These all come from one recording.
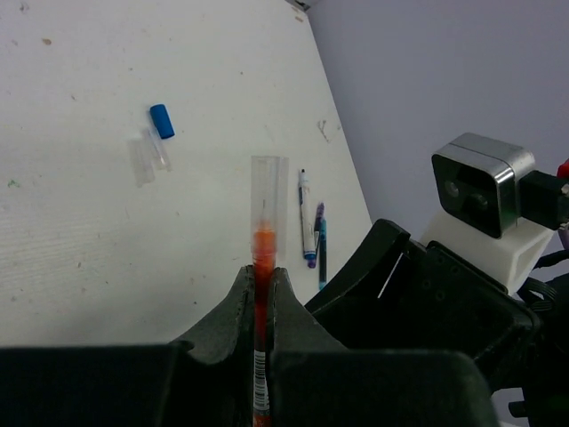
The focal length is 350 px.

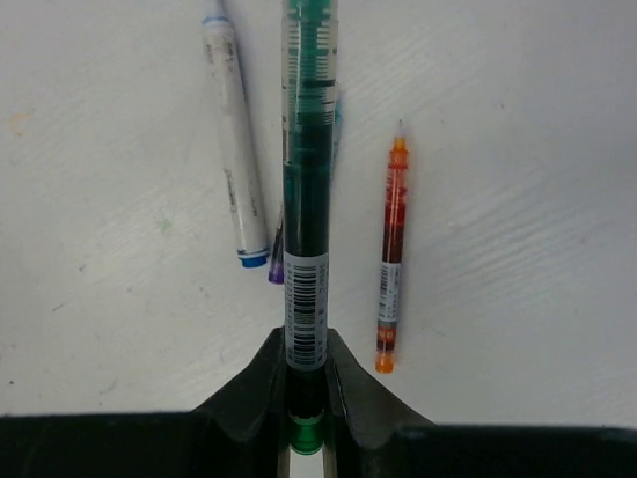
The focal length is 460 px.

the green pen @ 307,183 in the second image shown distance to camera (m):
0.085
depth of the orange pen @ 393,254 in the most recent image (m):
0.216
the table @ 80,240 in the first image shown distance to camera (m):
0.258
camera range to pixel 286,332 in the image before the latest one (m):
0.080
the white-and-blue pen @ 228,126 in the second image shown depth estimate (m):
0.214
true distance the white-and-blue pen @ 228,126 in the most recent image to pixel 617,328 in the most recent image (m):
0.204
